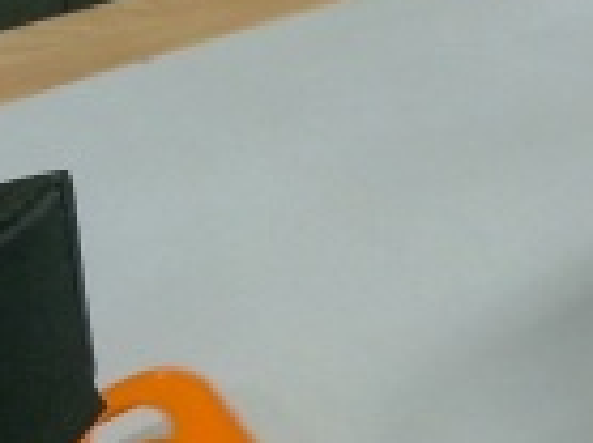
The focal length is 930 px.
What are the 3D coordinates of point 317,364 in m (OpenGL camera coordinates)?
(0.008, -0.045, -0.298)

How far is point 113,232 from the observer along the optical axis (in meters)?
0.349

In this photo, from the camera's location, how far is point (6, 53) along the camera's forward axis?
0.485m

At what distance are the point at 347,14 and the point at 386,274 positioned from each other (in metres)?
0.188

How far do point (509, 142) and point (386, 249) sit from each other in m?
0.086

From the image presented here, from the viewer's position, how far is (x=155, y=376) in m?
0.234

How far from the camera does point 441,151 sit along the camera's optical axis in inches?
14.92

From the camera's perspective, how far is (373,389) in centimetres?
28.9

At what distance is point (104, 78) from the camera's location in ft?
1.402

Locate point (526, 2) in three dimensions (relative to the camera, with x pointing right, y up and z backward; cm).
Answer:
(12.3, 11.7, -47.6)

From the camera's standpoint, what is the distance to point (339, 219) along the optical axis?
349mm

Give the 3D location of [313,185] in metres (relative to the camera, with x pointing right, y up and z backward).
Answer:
(0.008, 0.014, -0.366)

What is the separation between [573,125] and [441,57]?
0.077 meters

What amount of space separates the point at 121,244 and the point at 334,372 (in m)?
0.097

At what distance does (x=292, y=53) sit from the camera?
442 mm

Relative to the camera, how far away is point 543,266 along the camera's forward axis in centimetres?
32.6
